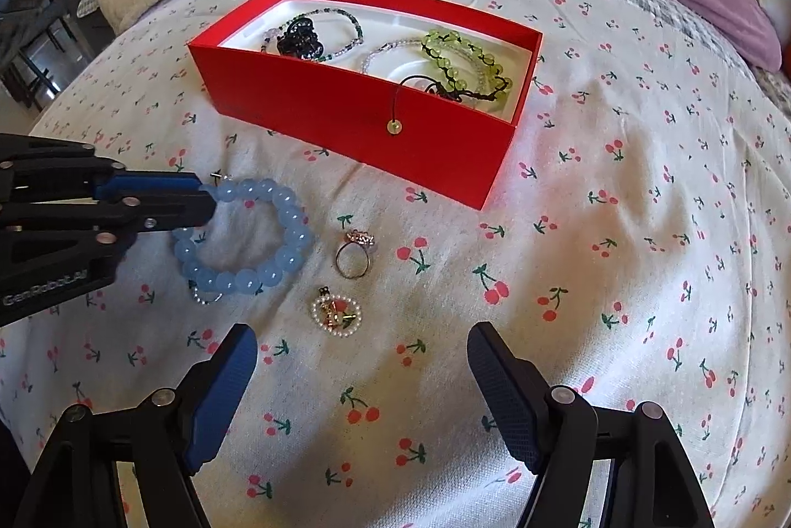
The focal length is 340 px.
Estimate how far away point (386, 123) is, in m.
0.14
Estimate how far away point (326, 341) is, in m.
0.14
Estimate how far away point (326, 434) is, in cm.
11.8
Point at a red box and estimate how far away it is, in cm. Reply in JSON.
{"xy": [361, 138], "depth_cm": 15.4}
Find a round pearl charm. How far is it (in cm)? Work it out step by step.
Position in the image: (334, 315)
Endpoints: (312, 302), (359, 325)
Size in pixels = sqrt((359 - 312)^2 + (325 - 302)^2) = 52 px
True size ≈ 2.2 cm
Depth = focal length * true size / size in pixels = 340 * 2.2 / 52 = 14.4 cm
